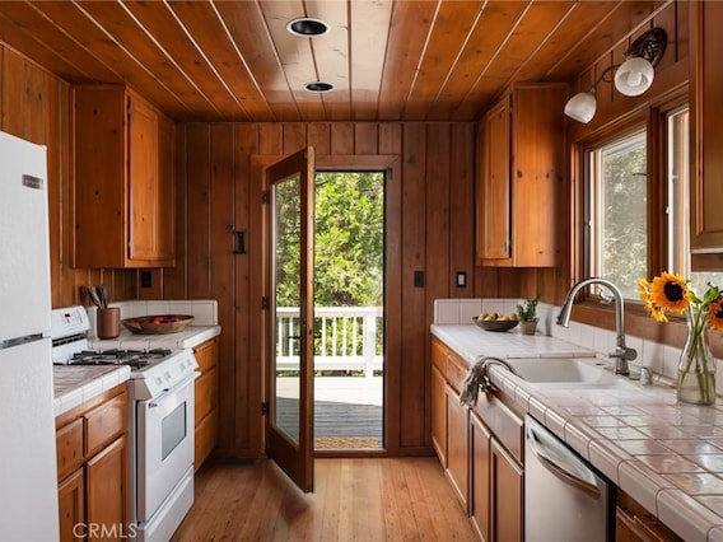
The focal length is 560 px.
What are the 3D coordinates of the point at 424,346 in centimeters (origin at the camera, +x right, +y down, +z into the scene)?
(44, 53, 390)

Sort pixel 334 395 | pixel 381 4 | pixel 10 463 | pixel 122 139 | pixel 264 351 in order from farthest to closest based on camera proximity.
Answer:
pixel 334 395 > pixel 264 351 > pixel 122 139 > pixel 381 4 > pixel 10 463

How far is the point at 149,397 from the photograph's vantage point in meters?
2.44

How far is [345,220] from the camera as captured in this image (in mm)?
7381

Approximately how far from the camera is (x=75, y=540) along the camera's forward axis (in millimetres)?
1966

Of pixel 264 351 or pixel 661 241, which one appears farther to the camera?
pixel 264 351

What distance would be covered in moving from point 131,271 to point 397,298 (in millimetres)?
1817

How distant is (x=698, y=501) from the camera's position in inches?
37.8

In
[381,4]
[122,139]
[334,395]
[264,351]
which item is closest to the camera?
[381,4]

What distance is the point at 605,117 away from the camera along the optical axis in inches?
100

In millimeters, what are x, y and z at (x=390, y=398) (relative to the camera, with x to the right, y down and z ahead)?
(201, 891, 3900)

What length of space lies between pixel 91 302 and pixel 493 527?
2.44 metres

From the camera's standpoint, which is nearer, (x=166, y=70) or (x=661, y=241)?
(x=661, y=241)

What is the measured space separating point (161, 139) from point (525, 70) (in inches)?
90.1

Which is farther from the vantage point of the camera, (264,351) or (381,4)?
(264,351)

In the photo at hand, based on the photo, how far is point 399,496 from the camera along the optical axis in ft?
10.7

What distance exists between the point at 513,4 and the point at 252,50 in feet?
3.85

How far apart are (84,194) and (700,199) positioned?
297cm

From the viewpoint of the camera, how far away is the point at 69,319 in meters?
2.89

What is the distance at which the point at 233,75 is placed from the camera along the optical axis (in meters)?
2.94

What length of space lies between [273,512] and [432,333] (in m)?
1.52

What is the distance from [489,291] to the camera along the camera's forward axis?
3.89m

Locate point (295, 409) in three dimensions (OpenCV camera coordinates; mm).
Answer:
(-400, 846, 3449)
